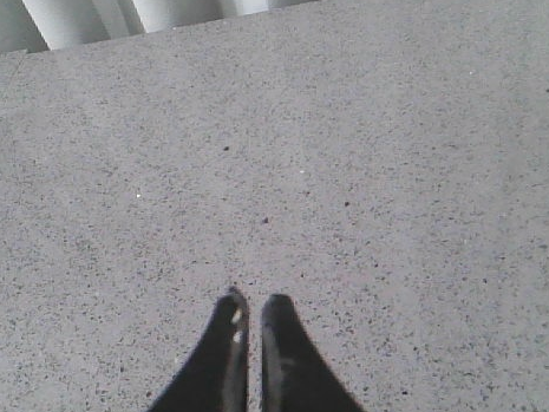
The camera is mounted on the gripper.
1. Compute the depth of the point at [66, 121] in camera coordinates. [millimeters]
562 mm
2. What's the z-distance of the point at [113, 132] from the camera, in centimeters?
53.2 cm
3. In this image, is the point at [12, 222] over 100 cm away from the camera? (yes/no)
no
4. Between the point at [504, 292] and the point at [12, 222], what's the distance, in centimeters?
37.8 cm
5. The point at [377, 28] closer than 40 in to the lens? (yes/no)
yes
